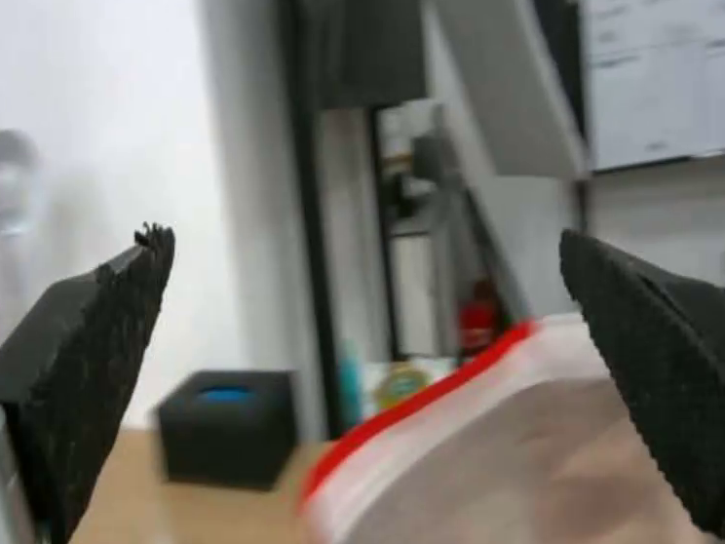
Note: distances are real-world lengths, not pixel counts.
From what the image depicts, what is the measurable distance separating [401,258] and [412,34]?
694mm

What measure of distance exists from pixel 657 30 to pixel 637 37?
0.267 ft

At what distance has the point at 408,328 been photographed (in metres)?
1.918

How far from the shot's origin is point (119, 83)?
76.7 centimetres

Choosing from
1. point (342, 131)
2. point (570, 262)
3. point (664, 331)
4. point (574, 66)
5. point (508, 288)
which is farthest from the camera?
point (508, 288)

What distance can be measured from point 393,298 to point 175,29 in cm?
87.4

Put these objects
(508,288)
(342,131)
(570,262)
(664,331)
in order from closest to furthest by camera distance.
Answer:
(664,331) → (570,262) → (342,131) → (508,288)

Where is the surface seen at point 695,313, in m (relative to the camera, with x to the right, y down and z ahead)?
(0.060, 0.006, 0.090)

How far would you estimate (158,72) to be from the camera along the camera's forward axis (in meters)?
0.744

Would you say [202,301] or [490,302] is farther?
[490,302]

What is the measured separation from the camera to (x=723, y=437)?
0.261 ft

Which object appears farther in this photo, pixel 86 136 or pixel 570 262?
pixel 86 136

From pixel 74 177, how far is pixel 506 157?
145.9 cm

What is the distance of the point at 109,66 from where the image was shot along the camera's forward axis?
2.509 feet

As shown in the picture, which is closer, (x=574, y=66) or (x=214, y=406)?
(x=214, y=406)

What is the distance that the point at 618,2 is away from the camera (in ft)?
7.514

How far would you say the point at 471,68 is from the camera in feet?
5.497

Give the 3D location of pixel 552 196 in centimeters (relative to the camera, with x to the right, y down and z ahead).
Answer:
(105.3, -32.0, 269.1)

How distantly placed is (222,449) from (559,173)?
1322mm

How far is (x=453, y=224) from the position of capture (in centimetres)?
273.7

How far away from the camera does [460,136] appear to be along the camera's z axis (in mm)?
2730

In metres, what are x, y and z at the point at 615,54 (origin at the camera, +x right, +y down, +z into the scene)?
(1.238, -0.805, 2.349)

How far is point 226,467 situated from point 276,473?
7.5 centimetres
